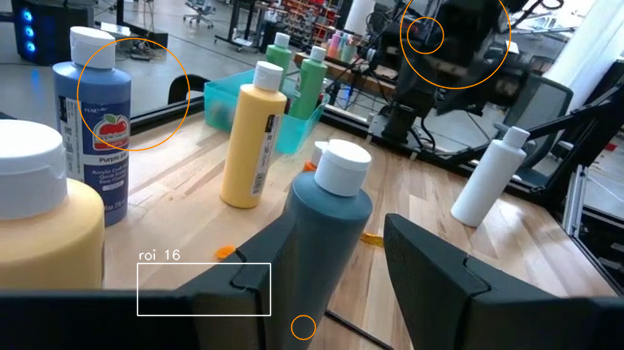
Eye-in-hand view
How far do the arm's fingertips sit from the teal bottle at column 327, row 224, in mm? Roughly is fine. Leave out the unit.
56

